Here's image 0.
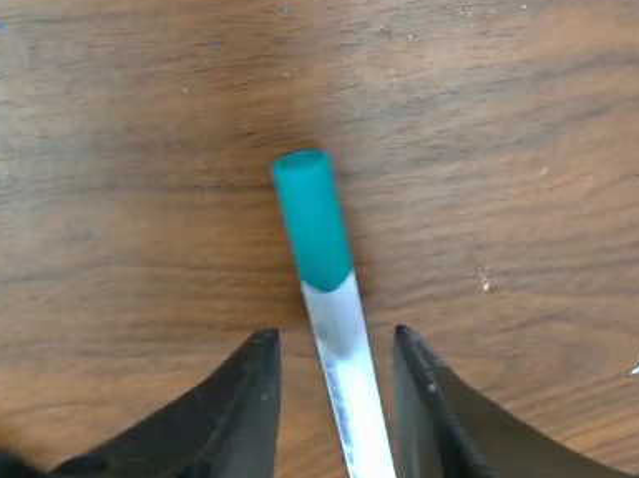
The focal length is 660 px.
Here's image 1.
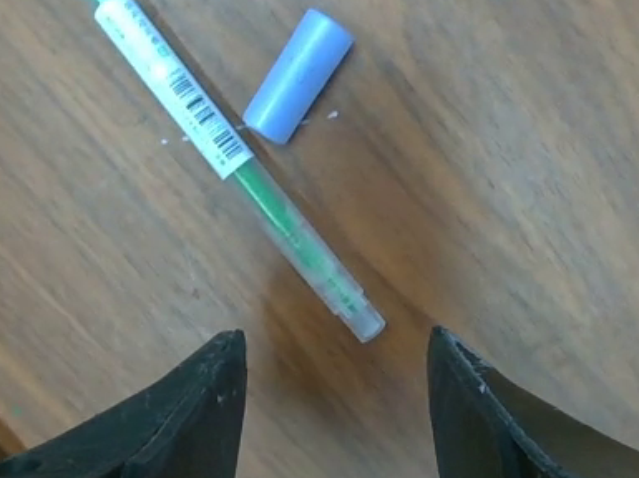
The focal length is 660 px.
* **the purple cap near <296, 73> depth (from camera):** 15.0 cm
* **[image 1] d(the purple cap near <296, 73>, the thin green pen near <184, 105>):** 2.7 cm
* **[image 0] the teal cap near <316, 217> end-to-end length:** 3.3 cm
